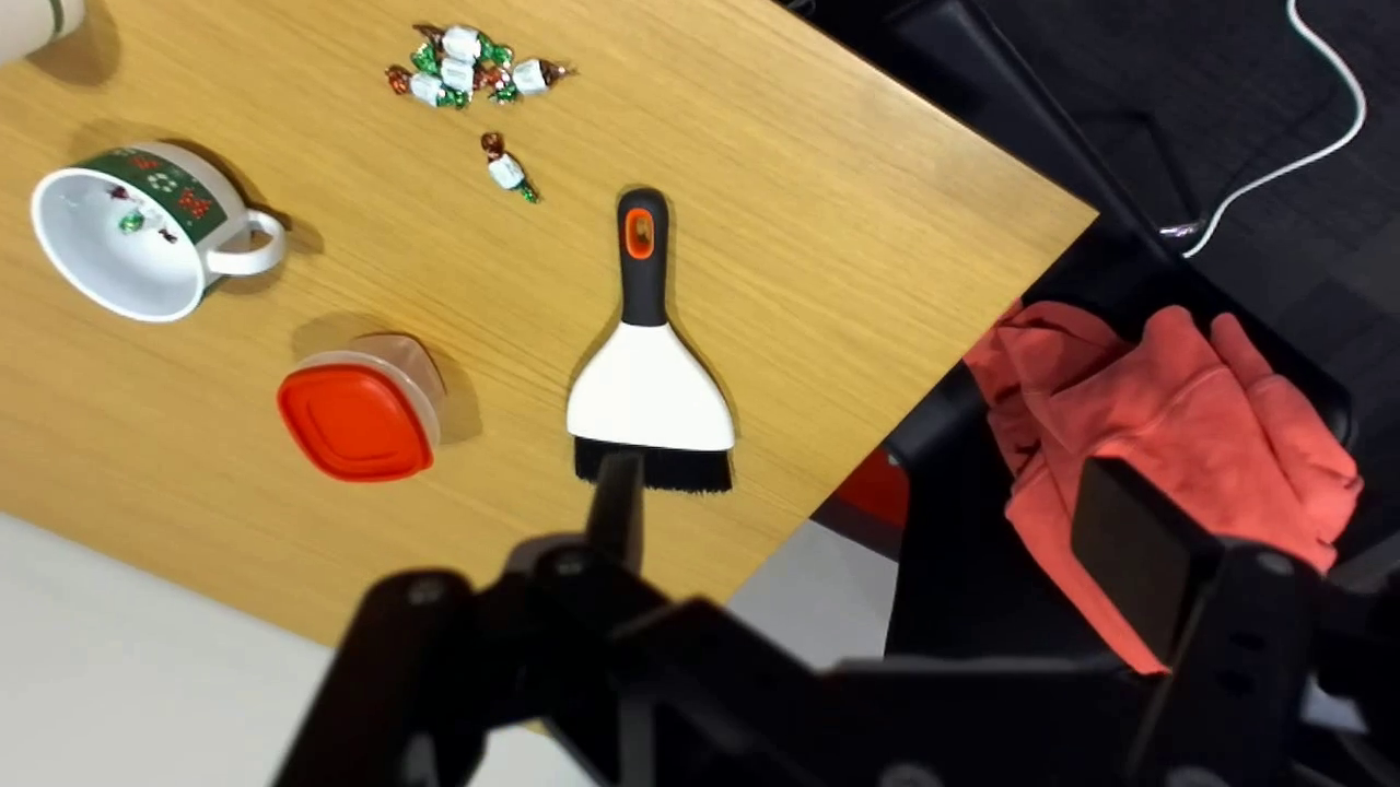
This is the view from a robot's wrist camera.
Grasp planning: width of the white mug cup near (x=177, y=222)? Report lengths in meters. Answer: Around 0.147 meters
The red-lidded container — how wide is it in reality? Report lengths in meters. Answer: Around 0.128 meters
Guess how far the brush is from the lens. Report lengths in meters. Answer: Around 0.694 meters
How far do you reckon the white mug cup near (x=177, y=222) is from the brush near (x=649, y=408)? Report lengths in meters. Answer: Around 0.369 meters
